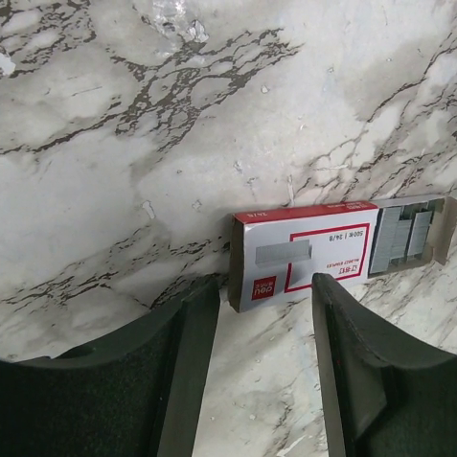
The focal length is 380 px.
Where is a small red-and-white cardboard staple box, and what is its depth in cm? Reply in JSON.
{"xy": [298, 254], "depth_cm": 15.2}
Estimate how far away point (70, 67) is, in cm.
10.3
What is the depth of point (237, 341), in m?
0.17
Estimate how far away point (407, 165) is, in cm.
18.5
